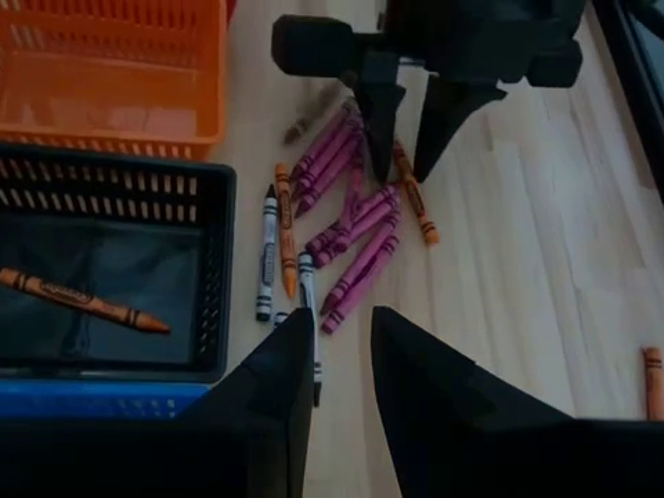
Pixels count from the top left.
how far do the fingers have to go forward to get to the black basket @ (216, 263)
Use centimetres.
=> about 12.2 cm
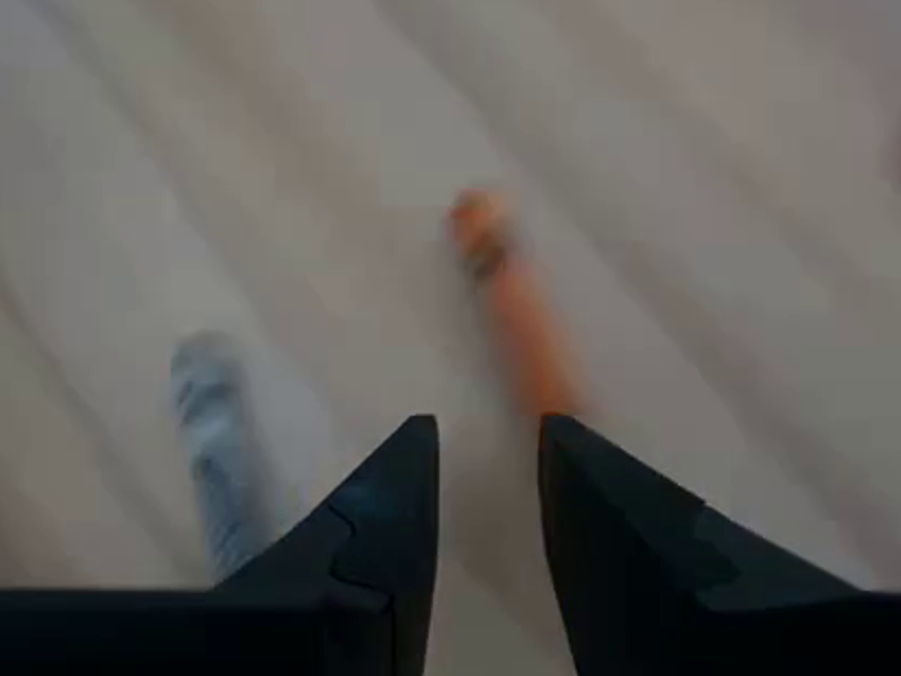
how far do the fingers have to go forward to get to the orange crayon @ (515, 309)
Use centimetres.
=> about 2.6 cm
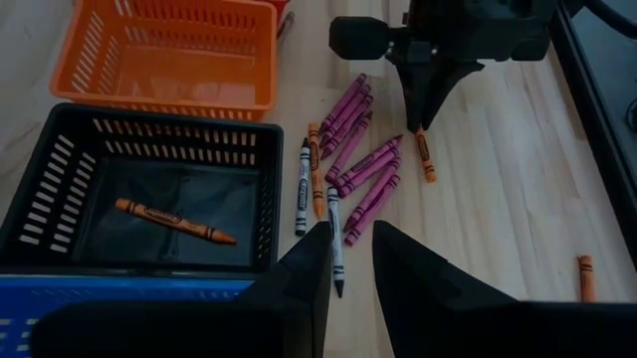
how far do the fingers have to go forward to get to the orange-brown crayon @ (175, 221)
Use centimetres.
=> about 11.9 cm
